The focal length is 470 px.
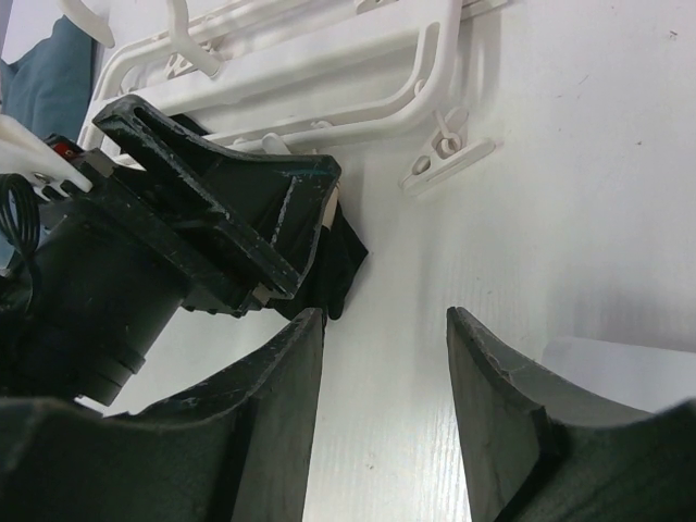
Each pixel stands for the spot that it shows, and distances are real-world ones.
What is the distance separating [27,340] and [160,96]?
0.871 ft

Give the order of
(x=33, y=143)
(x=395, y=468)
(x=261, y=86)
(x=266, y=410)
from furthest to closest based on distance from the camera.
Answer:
1. (x=261, y=86)
2. (x=395, y=468)
3. (x=33, y=143)
4. (x=266, y=410)

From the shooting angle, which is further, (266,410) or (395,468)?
(395,468)

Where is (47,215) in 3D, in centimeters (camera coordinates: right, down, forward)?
(-12.0, -1.8, 19.8)

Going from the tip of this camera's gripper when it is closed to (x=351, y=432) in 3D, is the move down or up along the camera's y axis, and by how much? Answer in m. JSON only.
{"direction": "down", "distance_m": 0.078}

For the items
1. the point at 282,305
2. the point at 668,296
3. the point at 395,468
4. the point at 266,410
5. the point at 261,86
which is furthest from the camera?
the point at 261,86

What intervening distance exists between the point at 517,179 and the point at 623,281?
71mm

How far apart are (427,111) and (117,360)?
0.17 metres

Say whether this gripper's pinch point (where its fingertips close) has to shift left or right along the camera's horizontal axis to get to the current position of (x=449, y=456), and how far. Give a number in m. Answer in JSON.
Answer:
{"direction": "right", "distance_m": 0.038}

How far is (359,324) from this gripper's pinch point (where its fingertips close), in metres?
0.12

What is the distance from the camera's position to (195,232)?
0.19 meters

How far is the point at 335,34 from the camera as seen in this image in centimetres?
27.5

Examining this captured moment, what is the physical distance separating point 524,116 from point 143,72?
1.166 ft

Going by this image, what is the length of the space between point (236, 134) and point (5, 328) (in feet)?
0.73

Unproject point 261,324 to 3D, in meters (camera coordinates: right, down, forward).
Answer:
(-0.056, 0.042, 0.317)

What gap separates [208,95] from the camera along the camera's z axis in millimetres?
340

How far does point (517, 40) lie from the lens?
0.24 metres

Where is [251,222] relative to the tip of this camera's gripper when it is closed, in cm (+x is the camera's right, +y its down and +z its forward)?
(-5.3, -3.4, 5.9)

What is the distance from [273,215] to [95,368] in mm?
91

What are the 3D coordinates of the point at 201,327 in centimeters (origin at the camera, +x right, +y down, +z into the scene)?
(-10.5, 4.9, 35.1)

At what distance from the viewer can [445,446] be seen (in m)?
0.23

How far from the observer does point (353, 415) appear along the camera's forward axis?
26.4cm

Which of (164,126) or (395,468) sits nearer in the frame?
(164,126)

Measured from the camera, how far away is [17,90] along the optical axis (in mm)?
544

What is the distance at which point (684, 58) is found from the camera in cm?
19.5

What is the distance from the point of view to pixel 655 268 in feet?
0.62
